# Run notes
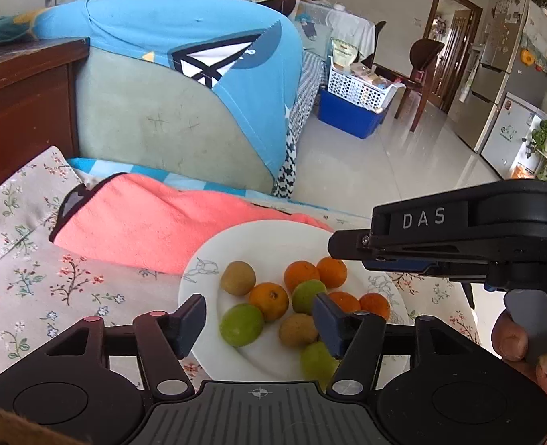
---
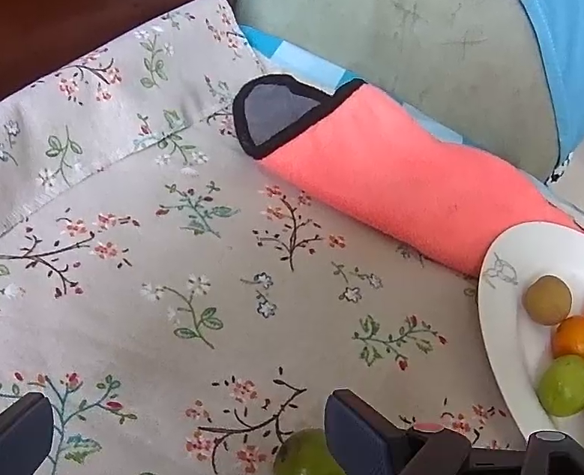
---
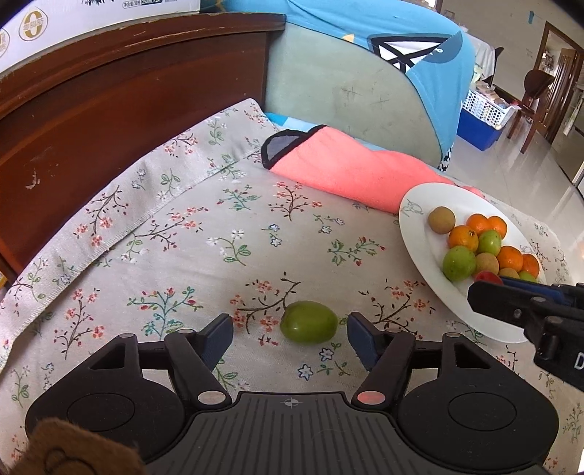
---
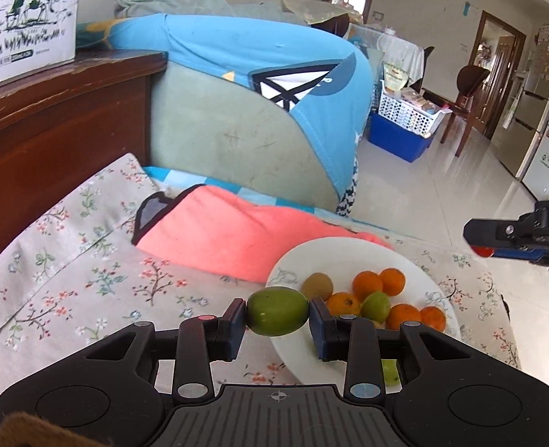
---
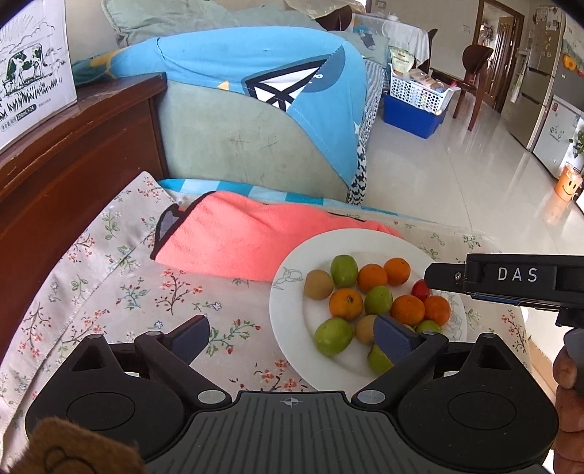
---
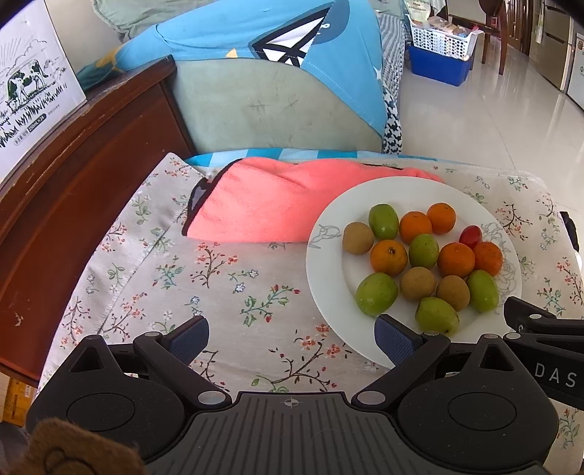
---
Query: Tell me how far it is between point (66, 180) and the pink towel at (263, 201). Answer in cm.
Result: They're about 23.6 cm apart.
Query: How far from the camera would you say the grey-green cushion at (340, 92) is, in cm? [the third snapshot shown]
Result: 37.1 cm or so.
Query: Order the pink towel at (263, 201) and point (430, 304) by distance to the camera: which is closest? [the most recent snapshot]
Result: It's point (430, 304).
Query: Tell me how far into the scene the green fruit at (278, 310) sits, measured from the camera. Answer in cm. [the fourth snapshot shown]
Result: Roughly 13.2 cm.
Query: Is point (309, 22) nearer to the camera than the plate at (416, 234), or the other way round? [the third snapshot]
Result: The plate at (416, 234) is in front.
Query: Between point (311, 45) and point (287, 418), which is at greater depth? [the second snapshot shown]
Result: It's point (311, 45).
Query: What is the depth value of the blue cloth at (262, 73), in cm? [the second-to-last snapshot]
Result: It's roughly 29.3 cm from the lens.
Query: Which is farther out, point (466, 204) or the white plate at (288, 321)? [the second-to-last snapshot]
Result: The farther one is point (466, 204).
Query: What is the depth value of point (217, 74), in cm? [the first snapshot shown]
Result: Its depth is about 32.0 cm.
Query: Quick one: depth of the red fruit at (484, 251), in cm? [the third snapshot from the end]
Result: 15.8 cm.
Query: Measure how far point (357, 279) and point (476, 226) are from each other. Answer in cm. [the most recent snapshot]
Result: roughly 13.0 cm
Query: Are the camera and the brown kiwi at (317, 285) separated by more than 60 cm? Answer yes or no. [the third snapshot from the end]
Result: no
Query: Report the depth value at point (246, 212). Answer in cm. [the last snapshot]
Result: The camera is 28.0 cm from point (246, 212).
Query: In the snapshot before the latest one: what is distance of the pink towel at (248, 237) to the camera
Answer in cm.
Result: Looks like 29.3 cm.
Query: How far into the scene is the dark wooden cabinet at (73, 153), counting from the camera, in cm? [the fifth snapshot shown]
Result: Depth: 22.9 cm.
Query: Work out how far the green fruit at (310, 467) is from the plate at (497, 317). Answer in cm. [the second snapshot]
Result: Best guess: 14.4 cm.
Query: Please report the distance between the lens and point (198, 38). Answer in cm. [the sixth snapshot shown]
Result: Close to 27.4 cm.
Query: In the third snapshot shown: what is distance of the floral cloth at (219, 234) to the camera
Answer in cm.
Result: The camera is 22.6 cm from the floral cloth at (219, 234).
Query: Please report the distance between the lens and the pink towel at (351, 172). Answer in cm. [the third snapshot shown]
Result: Maybe 27.5 cm.
